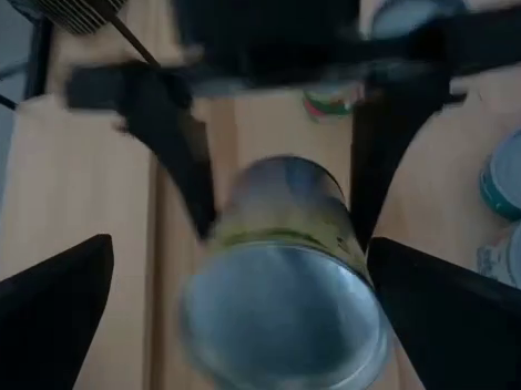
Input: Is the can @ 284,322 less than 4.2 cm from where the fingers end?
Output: Yep
